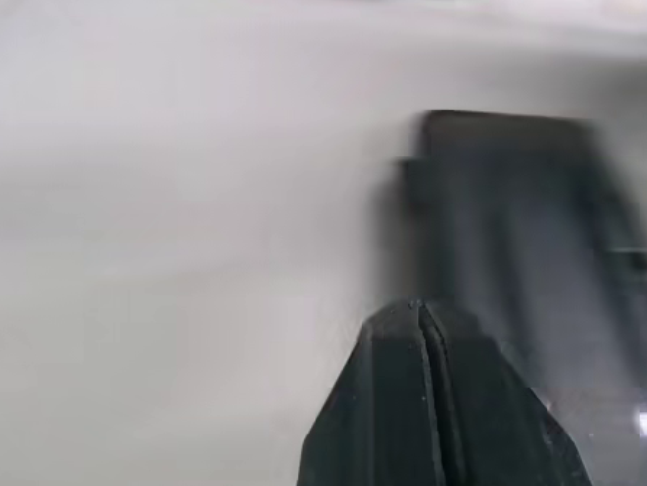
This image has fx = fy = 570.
<question>Find the depth of point (533, 230). Use millimeters.</question>
<answer>~188 millimetres</answer>
<question>What distance is there between point (576, 216) and point (605, 235), in millimeters?</question>
<answer>~12 millimetres</answer>
<question>Looking at this photo, what's the depth of point (505, 395), in millimeters?</question>
<answer>~64 millimetres</answer>
<question>Along the camera's viewing axis, how much farther is point (576, 216) than point (612, 423), in millimeters?</question>
<answer>~50 millimetres</answer>
<question>Distance from point (612, 423) to point (505, 395), in millimeters?</question>
<answer>~101 millimetres</answer>
<question>If you measured straight from point (576, 200) to point (469, 271) with a ruler, what would you get, in millimeters?</question>
<answer>~55 millimetres</answer>
